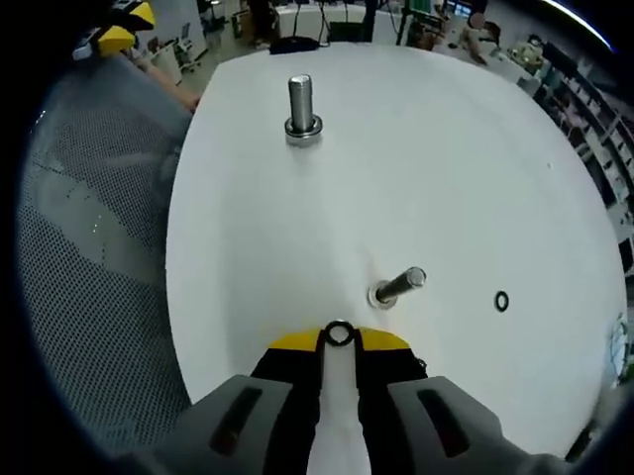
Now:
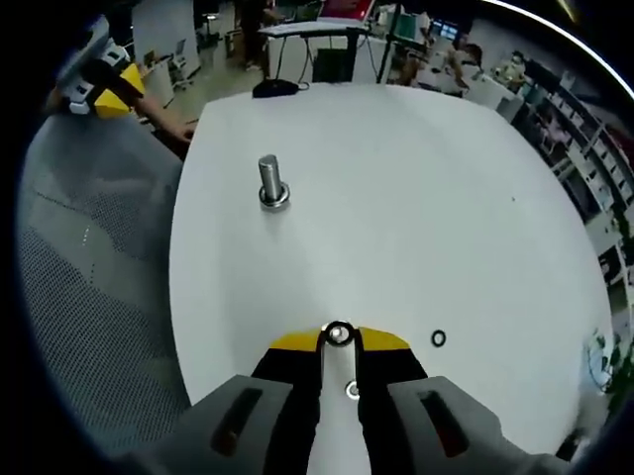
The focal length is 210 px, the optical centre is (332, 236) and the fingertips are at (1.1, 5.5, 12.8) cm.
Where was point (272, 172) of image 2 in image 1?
[304, 93]
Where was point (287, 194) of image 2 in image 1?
[319, 127]
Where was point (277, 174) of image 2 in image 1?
[310, 100]
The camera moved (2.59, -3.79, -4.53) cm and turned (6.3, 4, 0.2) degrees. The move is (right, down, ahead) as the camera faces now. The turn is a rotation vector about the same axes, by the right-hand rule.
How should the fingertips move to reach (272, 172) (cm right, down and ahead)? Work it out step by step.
In image 1: (304, 93)
Lens distortion: too large to triangulate
Depth ≈ 20.2 cm
Right of the camera ≈ -6.1 cm
Down from the camera ≈ -6.6 cm
Offset = (right, down, depth) - fingertips = (-6.1, -6.6, 20.2) - (1.1, 5.5, 12.8) = (-7.2, -12.1, 7.4) cm
Between the fingers? no
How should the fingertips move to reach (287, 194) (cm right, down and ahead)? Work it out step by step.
In image 1: (319, 127)
Lens distortion: too large to triangulate
Depth ≈ 23.8 cm
Right of the camera ≈ -5.2 cm
Down from the camera ≈ -5.0 cm
Offset = (right, down, depth) - fingertips = (-5.2, -5.0, 23.8) - (1.1, 5.5, 12.8) = (-6.3, -10.5, 11.0) cm
Between the fingers? no
